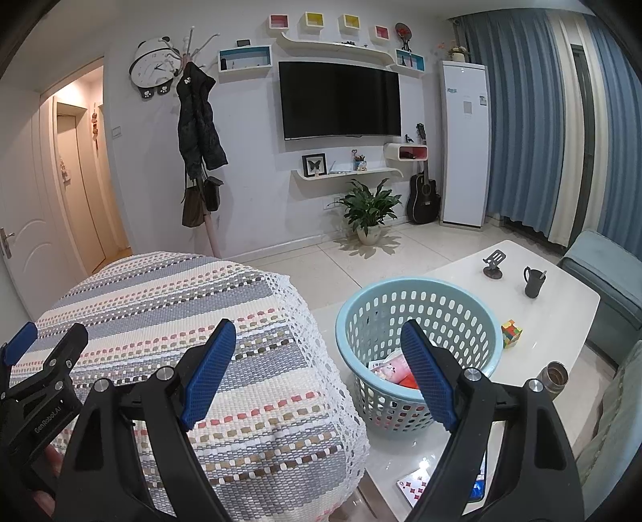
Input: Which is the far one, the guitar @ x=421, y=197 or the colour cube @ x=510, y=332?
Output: the guitar
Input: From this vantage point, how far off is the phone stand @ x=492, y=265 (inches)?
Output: 32.7in
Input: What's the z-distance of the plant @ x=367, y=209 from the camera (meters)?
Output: 1.787m
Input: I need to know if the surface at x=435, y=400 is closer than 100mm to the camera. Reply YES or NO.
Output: YES
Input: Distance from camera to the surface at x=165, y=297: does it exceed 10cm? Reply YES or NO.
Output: YES
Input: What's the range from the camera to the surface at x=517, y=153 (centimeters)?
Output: 169.0cm
